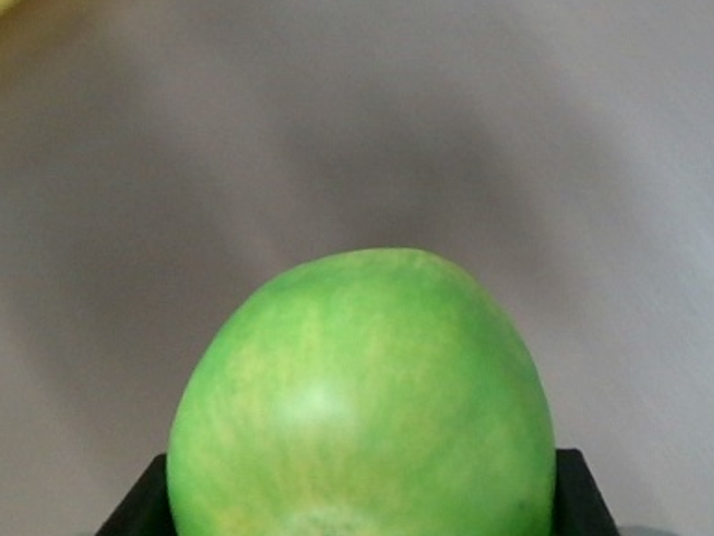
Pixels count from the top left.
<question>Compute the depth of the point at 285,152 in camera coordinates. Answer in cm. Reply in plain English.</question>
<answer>The camera is separated from the point at 285,152 by 31.0 centimeters.</answer>
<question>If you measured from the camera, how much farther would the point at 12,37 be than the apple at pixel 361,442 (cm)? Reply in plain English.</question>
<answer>From the camera, the point at 12,37 is more distant than the apple at pixel 361,442 by 23.1 centimeters.</answer>
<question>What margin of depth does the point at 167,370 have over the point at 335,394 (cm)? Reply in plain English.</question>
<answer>Measured from the camera, the point at 167,370 sits behind the point at 335,394 by 22.1 centimeters.</answer>
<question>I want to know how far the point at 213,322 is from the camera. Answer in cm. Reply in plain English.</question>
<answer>The camera is separated from the point at 213,322 by 33.0 centimeters.</answer>
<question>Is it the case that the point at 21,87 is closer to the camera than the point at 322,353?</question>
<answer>No</answer>
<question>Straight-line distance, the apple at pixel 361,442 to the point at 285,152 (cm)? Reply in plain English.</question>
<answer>The estimated distance from the point at 285,152 to the apple at pixel 361,442 is 21.1 centimeters.</answer>
